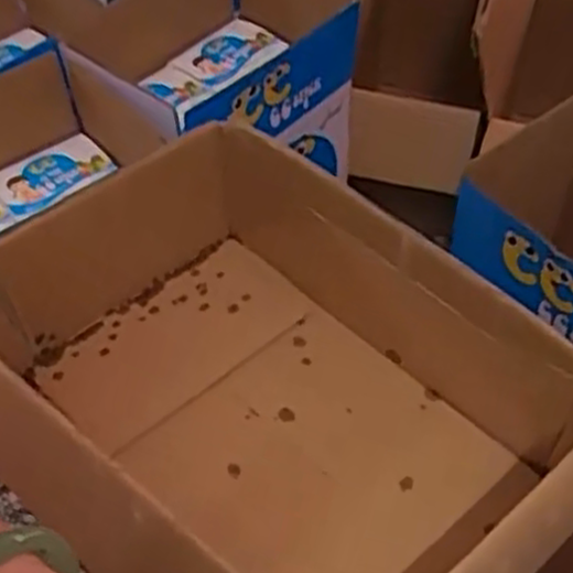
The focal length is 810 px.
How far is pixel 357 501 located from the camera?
672mm

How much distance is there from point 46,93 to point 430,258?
0.596 meters

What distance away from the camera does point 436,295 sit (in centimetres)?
68.2

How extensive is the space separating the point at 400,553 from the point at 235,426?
0.189 meters

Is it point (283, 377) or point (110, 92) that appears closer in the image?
point (283, 377)

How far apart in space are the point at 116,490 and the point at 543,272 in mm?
471

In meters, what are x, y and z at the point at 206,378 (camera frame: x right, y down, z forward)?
(-0.076, 0.089, 0.762)

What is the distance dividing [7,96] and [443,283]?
635mm

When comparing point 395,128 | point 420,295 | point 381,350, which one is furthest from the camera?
point 395,128

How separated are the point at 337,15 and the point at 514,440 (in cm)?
63.2

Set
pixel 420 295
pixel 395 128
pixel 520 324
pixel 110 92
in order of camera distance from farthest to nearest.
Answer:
pixel 395 128 > pixel 110 92 > pixel 420 295 > pixel 520 324

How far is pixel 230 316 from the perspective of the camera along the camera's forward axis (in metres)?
0.801

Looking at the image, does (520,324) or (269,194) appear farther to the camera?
(269,194)

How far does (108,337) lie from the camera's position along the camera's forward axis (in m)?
0.782

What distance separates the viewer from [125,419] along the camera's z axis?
0.737 meters

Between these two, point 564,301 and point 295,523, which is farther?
point 564,301

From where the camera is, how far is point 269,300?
813mm

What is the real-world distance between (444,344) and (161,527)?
1.024 feet

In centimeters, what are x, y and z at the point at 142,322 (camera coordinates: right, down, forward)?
(-14.0, 3.8, 79.5)

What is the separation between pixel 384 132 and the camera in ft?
4.619

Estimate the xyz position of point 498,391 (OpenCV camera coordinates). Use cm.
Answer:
(17.9, 9.1, 67.7)

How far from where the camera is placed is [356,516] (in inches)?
26.17

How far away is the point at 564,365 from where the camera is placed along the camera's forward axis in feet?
1.973
